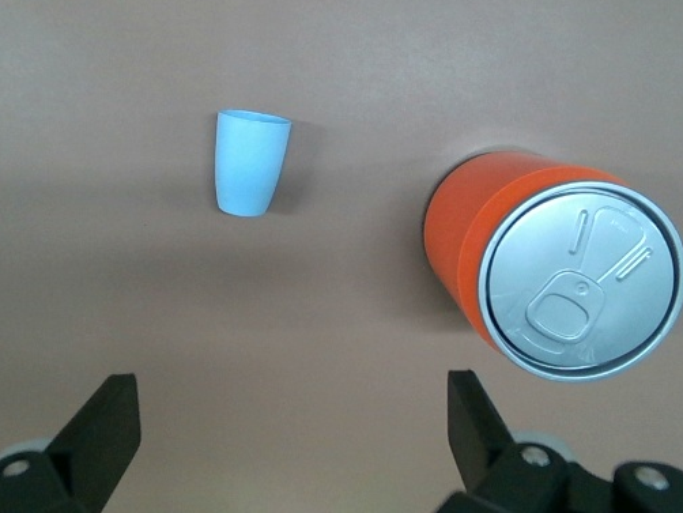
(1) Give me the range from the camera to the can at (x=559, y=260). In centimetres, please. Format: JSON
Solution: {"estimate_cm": 41.3}
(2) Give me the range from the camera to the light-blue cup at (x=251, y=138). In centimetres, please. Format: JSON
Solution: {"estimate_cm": 54.6}
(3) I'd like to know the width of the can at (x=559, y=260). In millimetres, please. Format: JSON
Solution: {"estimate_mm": 165}
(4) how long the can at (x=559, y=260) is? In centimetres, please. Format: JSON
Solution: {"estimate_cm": 24.6}
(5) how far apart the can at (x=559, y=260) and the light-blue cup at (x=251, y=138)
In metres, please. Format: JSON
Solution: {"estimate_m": 0.313}
